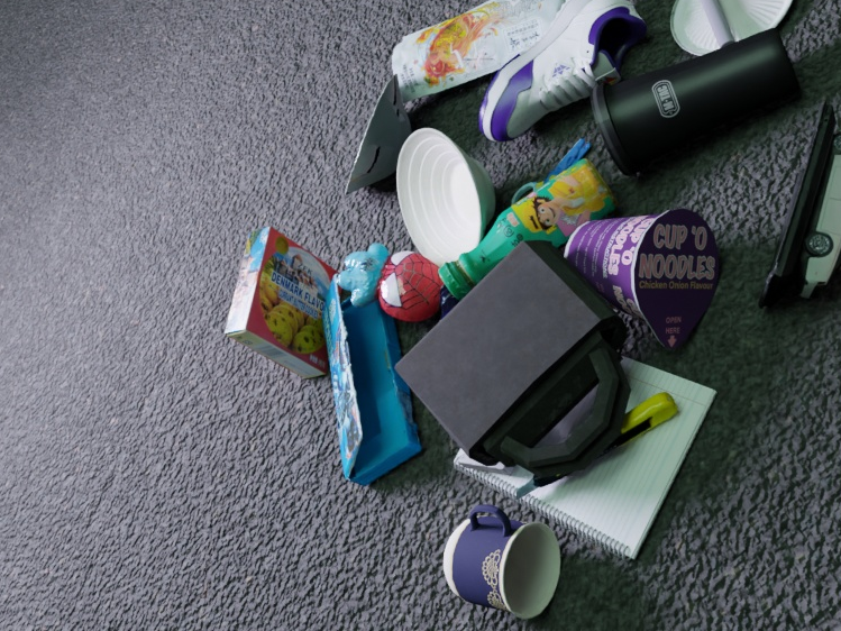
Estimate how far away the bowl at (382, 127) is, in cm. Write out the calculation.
Opposite edges: (395, 77), (348, 194)
Real size across the view ≈ 16.9 cm
Size in the image = √((395 − 348)² + (194 − 77)²) = 126 px
Focal length ≈ 1030 px
Distance = focal length × real size / size in the image = 1030 × 16.9 / 126 = 138.2 cm
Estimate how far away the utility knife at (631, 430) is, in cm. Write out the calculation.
Opposite edges: (516, 491), (674, 400)
Real size across the view ≈ 17.6 cm
Size in the image = √((674 − 516)² + (491 − 400)²) = 182 px
Distance = focal length × real size / size in the image = 1030 × 17.6 / 182 = 99.6 cm
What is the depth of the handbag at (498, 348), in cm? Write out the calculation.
Opposite edges: (463, 297), (610, 448)
Real size across the view ≈ 20.6 cm
Size in the image = √((610 − 463)² + (448 − 297)²) = 211 px
Distance = focal length × real size / size in the image = 1030 × 20.6 / 211 = 100.6 cm
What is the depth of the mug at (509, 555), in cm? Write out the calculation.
Opposite edges: (445, 544), (558, 581)
Real size across the view ≈ 11.2 cm
Size in the image = √((558 − 445)² + (581 − 544)²) = 119 px
Distance = focal length × real size / size in the image = 1030 × 11.2 / 119 = 96.9 cm
